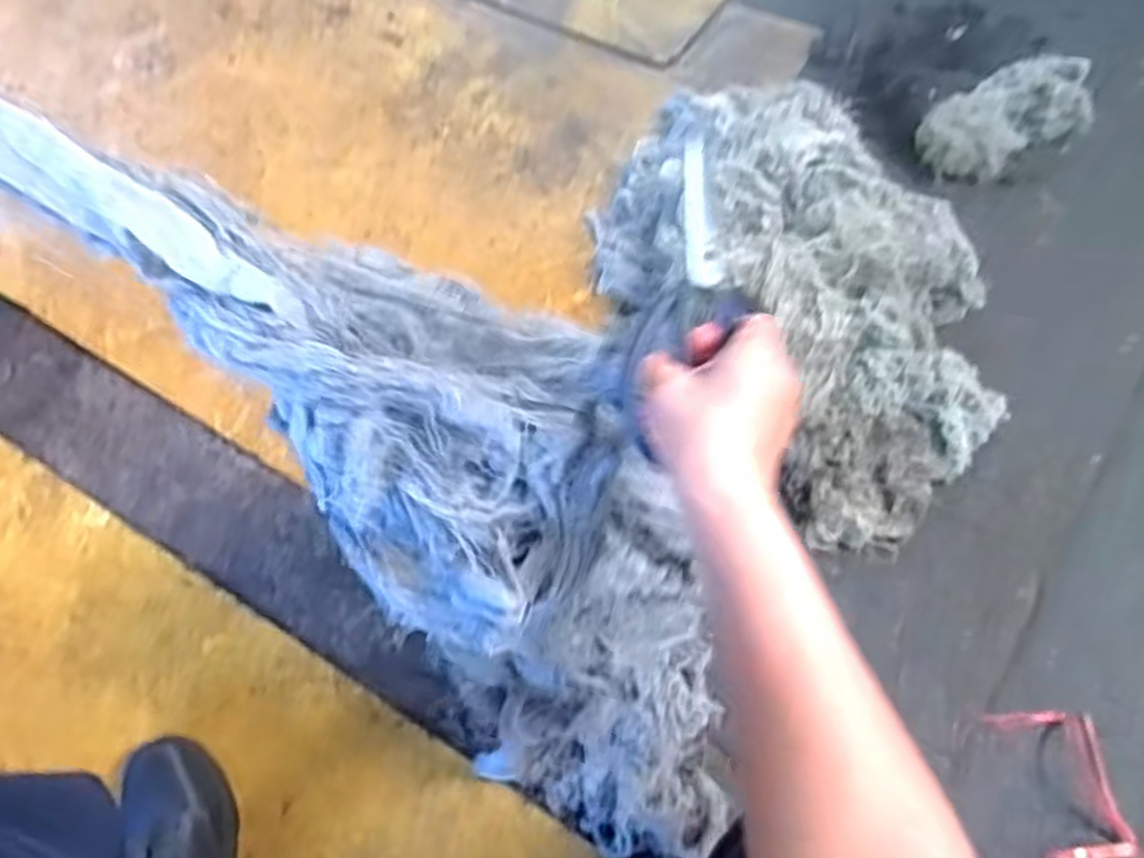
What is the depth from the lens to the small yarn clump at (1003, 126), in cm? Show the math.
Opposite edges: (915, 151), (1091, 60)
Actual size across the view ≈ 27.8 cm
Size in the image = √((1091 − 915)² + (151 − 60)²) = 198 px
Focal length ≈ 840 px
Depth = focal length × actual size / size in the image = 840 × 27.8 / 198 = 117.9 cm
